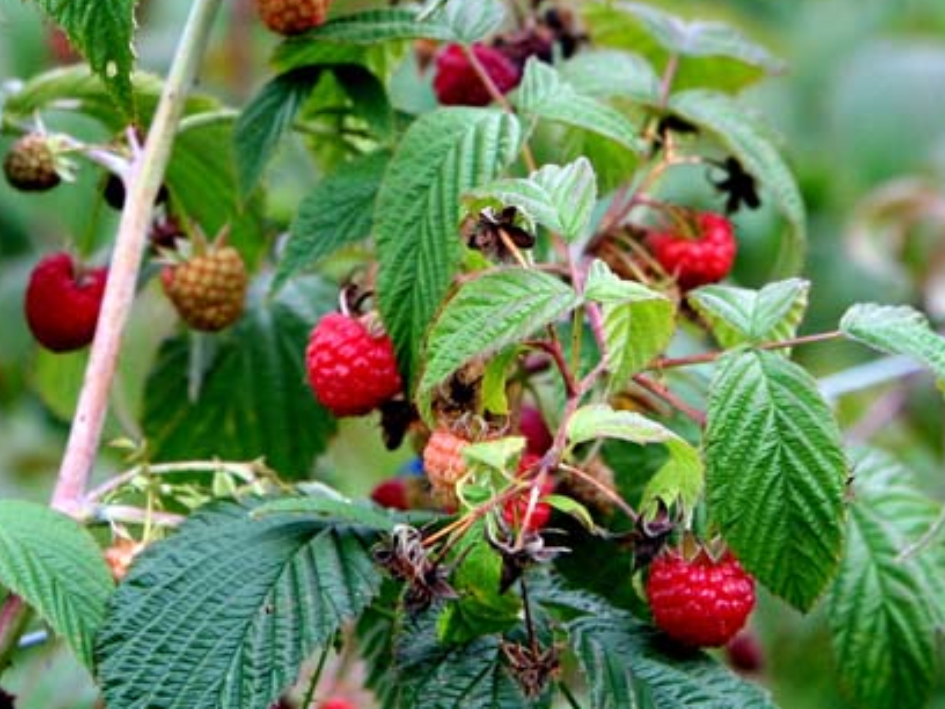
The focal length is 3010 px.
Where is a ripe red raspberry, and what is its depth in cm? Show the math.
Pixel: (700, 596)
Endpoints: (647, 582), (751, 610)
Span in pixels = sqrt((751 - 647)^2 + (610 - 582)^2) = 108 px
True span: about 2.0 cm
Distance = focal length * true span / span in pixels = 3010 * 2.0 / 108 = 55.7 cm
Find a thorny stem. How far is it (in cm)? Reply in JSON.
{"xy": [121, 283], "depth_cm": 61.3}
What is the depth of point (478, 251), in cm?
58.5
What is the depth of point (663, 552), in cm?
57.4
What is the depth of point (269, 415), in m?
0.69
